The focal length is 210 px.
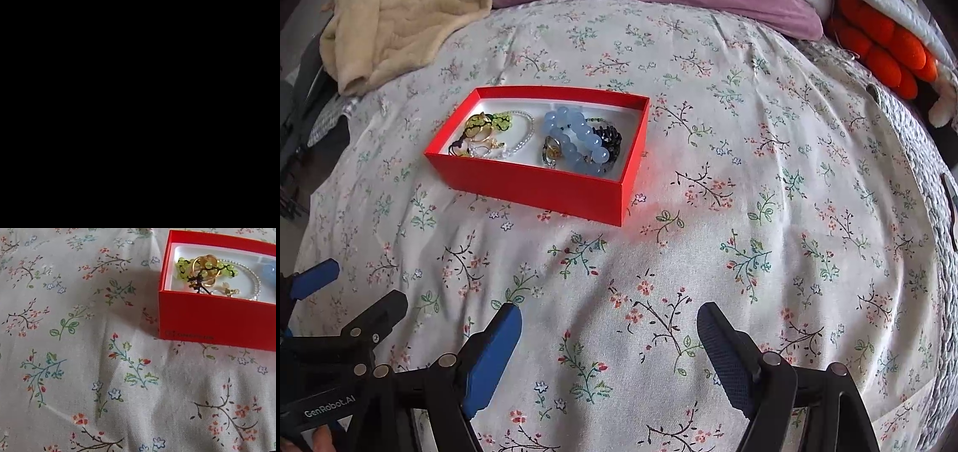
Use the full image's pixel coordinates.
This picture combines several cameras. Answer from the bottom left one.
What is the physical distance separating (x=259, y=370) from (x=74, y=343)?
16.1 centimetres

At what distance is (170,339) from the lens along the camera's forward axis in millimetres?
212

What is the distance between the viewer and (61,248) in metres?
0.309

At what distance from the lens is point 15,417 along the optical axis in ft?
0.582

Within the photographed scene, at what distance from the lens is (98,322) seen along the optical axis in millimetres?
220

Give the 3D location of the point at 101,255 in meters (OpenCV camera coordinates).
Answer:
(-0.045, -0.104, 0.283)

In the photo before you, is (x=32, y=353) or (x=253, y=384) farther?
(x=32, y=353)

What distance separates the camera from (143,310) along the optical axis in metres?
0.233

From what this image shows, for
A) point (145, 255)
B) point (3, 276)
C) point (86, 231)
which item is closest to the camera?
point (145, 255)

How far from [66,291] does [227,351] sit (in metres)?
0.176

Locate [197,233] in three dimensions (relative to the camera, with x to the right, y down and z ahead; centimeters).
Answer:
(5.6, -10.7, 21.7)

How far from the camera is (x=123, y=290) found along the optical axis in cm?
24.6

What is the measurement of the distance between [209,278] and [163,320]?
2.18 inches

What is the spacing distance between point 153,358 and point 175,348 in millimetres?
21

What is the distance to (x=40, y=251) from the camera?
1.030 feet

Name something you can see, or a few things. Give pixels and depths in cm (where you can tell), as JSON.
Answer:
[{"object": "red open box", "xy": [251, 329], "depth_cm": 18.1}, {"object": "pearl strand", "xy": [255, 281]}, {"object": "green bead bracelet", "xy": [207, 269]}]

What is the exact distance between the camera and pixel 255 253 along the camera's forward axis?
0.217 m

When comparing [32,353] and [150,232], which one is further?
[150,232]
